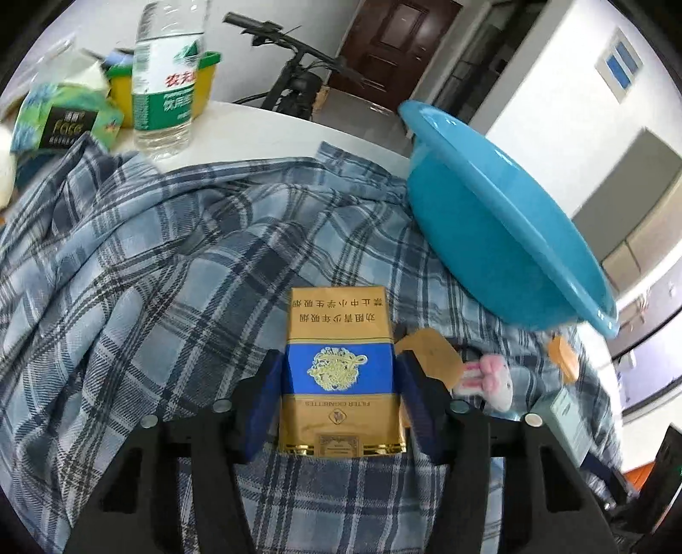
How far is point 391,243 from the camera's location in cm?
21.9

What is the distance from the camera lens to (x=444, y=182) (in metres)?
0.17

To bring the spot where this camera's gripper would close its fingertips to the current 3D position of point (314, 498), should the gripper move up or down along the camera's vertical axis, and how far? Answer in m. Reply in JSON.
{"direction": "down", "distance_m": 0.068}

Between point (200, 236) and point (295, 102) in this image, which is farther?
point (295, 102)

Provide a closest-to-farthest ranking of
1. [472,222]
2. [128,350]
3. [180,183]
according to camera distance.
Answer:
1. [128,350]
2. [180,183]
3. [472,222]

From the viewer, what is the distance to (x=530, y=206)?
0.32 metres

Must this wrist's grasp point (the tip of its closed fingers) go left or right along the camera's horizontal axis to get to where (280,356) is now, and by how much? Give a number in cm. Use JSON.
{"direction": "left", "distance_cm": 2.6}

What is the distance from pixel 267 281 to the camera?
0.465 ft

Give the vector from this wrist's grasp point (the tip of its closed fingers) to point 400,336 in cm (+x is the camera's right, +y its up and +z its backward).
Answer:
(4.0, 0.2, -3.6)

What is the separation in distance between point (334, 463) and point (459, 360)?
96 millimetres

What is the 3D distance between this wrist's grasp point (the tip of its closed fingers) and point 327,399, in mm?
32

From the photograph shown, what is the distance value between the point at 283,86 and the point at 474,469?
0.81 meters

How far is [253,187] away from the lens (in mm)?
159

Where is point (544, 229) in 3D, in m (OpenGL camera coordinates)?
(0.321, 0.091, -0.314)

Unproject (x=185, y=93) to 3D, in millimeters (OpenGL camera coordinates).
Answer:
(-135, 169, -151)

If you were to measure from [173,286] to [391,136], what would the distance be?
2.98 meters

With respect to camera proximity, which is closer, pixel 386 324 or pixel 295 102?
pixel 386 324

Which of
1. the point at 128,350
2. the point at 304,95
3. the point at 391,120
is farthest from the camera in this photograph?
the point at 391,120

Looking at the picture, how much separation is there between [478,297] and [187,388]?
22.4cm

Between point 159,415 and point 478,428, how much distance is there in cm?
12.8

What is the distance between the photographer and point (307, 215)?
6.65 inches

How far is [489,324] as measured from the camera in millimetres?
211

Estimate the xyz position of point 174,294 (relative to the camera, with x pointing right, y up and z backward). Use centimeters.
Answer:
(-8.4, -0.4, -11.4)

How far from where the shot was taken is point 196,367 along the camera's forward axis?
107mm

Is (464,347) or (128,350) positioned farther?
(464,347)

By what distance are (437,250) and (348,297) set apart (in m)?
0.13

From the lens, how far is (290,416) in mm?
99
